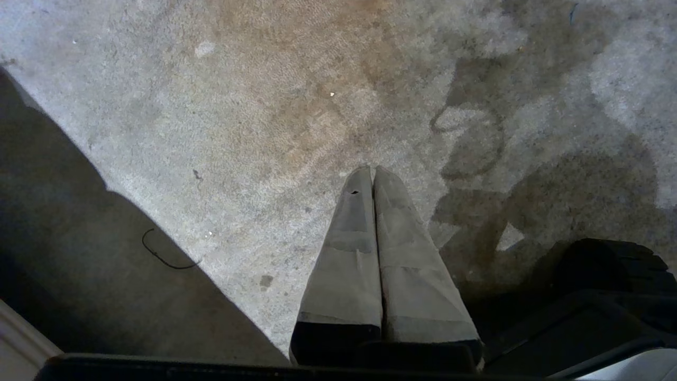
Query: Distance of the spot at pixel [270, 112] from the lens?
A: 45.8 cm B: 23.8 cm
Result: A
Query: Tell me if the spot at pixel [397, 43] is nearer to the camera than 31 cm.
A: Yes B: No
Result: B
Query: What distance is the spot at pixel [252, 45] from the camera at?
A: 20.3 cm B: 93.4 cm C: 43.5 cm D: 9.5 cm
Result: C
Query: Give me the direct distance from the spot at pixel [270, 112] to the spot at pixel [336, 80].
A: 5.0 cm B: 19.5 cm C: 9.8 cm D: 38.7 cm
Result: C
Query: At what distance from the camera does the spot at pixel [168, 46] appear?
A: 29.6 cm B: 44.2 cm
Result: B
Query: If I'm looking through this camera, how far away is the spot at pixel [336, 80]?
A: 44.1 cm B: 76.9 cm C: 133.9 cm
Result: A
